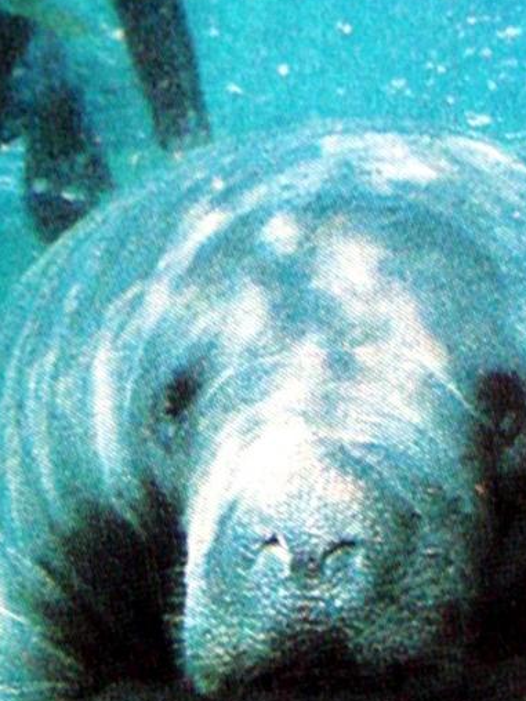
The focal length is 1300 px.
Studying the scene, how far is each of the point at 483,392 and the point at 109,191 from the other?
4.39 m

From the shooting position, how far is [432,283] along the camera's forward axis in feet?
9.00

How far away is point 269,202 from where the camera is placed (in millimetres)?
3197

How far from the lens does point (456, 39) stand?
1215cm

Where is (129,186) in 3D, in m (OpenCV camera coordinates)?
(-0.45, -0.54, 4.40)

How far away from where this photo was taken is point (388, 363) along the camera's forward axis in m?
2.50

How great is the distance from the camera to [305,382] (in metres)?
2.44

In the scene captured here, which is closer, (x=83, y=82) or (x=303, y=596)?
(x=303, y=596)

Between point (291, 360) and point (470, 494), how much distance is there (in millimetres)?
428

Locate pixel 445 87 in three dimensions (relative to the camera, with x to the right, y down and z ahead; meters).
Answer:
(1.78, -2.56, 13.05)

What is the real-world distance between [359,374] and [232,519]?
0.41 m

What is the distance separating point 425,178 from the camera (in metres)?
3.24

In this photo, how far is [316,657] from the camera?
6.90 feet

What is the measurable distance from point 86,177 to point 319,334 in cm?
510

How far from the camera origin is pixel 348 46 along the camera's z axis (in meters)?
12.0

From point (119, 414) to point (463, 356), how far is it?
895 mm

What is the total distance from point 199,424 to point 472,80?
35.9ft

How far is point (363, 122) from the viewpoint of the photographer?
3.90 metres

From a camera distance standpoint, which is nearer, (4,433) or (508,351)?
(508,351)

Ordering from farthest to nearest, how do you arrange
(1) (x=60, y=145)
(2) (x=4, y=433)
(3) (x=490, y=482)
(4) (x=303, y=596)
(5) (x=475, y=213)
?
(1) (x=60, y=145) > (2) (x=4, y=433) > (5) (x=475, y=213) > (3) (x=490, y=482) > (4) (x=303, y=596)

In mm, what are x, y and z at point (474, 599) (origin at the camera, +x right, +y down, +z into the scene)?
(409, 481, 2486)

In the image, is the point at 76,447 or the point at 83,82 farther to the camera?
the point at 83,82

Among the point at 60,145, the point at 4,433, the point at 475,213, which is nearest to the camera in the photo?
the point at 475,213
